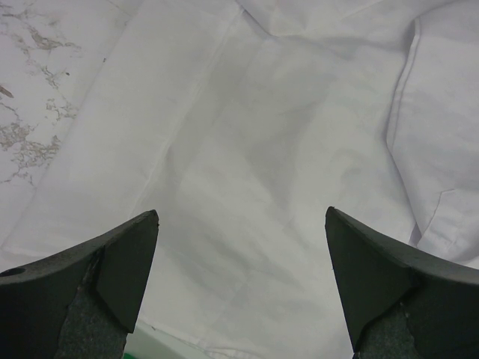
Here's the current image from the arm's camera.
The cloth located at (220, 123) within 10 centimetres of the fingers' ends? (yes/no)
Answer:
No.
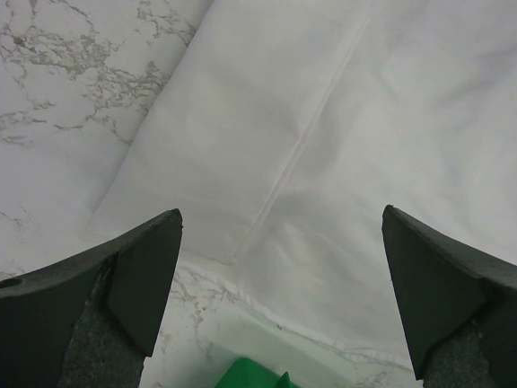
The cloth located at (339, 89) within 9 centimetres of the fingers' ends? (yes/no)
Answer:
No.
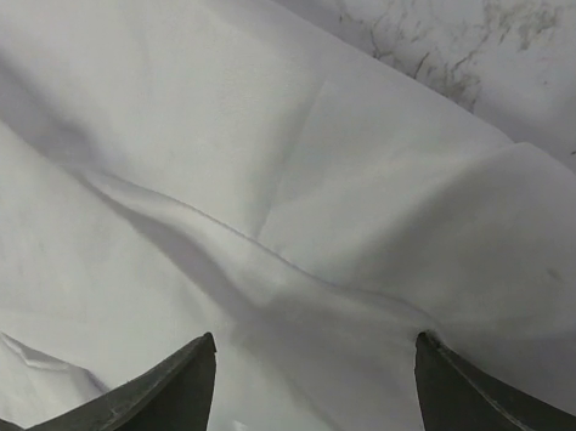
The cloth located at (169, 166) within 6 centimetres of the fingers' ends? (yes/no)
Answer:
No.
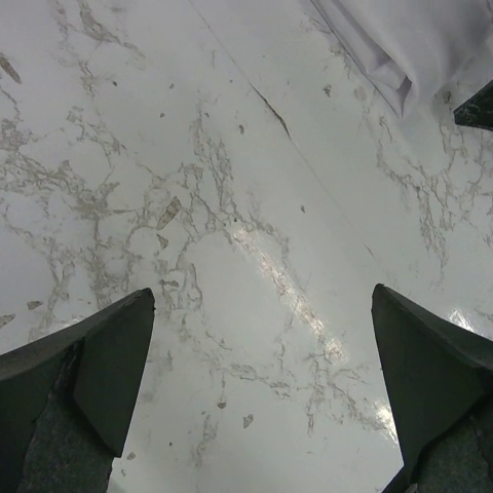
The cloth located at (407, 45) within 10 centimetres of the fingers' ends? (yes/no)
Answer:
No.
